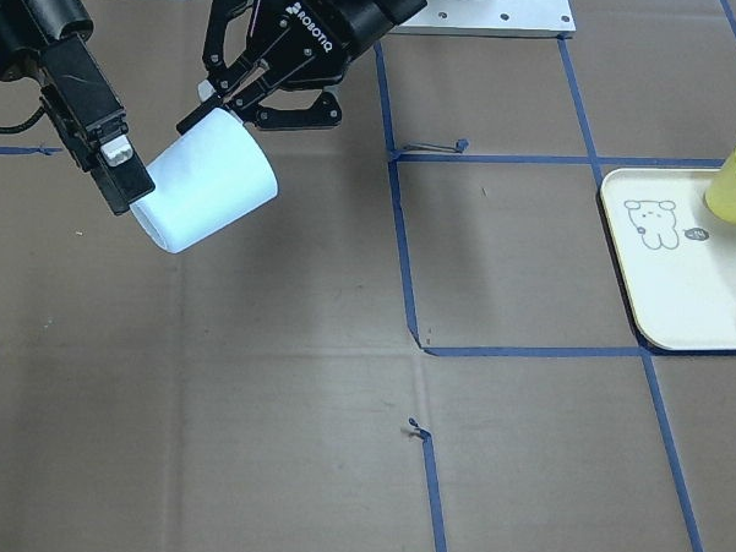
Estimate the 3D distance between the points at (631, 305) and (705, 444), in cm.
15.2
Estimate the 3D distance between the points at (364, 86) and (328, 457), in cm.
45.3
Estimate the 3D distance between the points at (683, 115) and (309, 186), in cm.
47.7
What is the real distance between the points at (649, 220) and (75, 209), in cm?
63.6
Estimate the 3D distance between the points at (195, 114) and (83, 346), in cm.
36.1
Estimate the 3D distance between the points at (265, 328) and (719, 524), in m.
0.464
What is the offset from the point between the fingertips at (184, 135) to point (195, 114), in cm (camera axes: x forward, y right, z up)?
-1.1, 0.8, 1.3
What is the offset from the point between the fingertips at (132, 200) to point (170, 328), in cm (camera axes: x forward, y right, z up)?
29.0, 0.0, -12.2
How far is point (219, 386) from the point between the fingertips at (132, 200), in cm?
31.8
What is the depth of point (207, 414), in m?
0.824
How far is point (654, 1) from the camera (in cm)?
113.0
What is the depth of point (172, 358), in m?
0.853
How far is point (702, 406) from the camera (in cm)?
85.4
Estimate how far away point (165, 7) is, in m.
1.084
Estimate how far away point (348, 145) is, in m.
0.990
